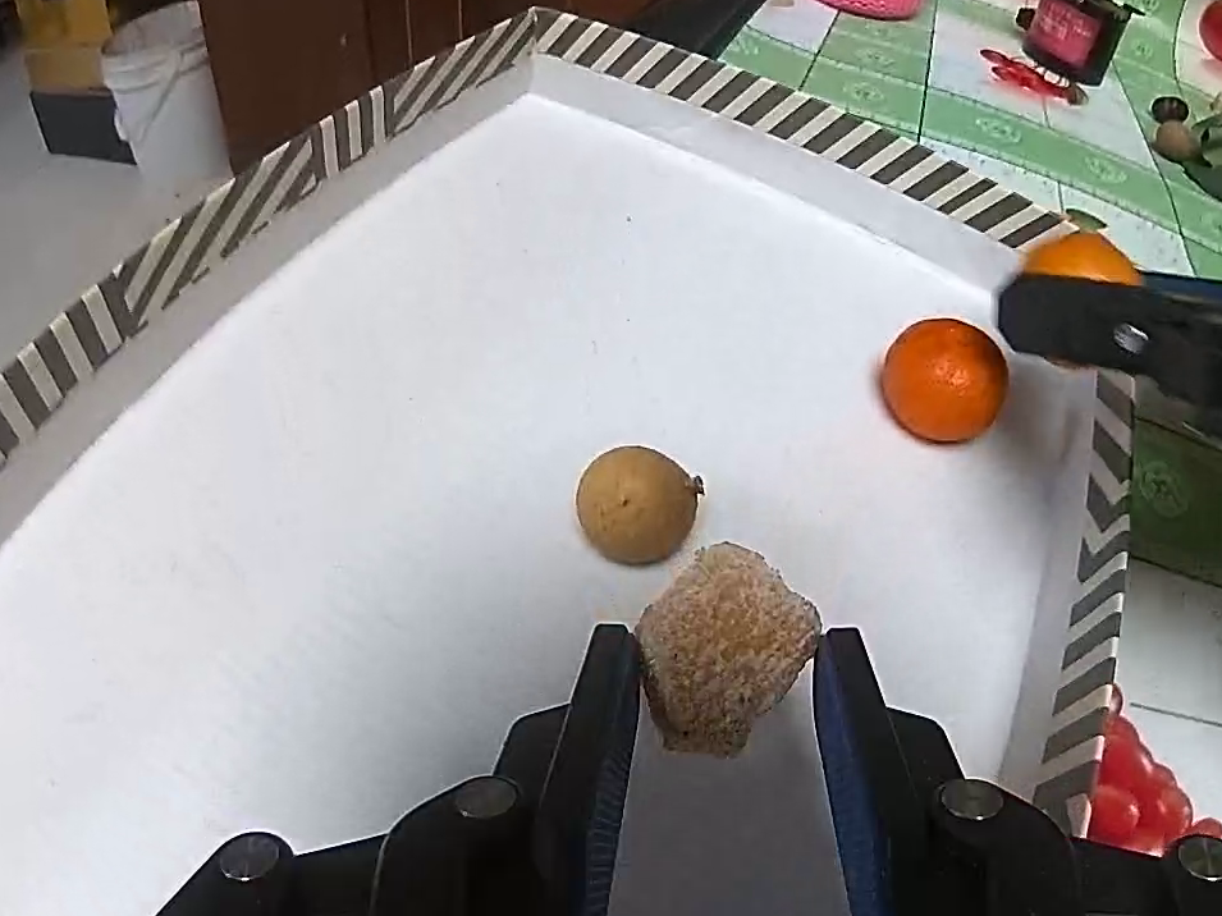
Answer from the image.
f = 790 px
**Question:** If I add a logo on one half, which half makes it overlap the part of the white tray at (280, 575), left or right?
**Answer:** Left

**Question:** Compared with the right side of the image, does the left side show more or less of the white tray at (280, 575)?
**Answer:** More

